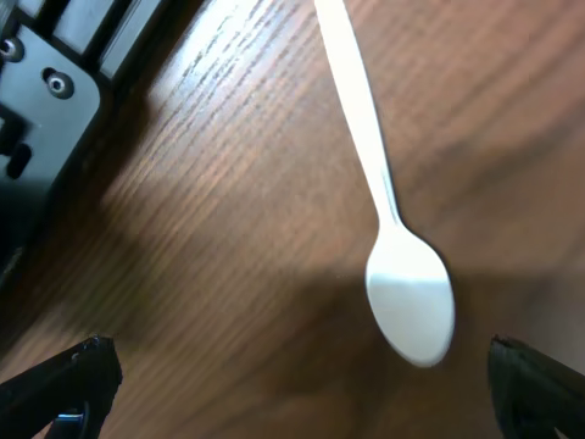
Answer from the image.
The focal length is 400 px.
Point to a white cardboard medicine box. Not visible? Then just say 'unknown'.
unknown

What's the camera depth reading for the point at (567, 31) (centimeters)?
15.7 cm

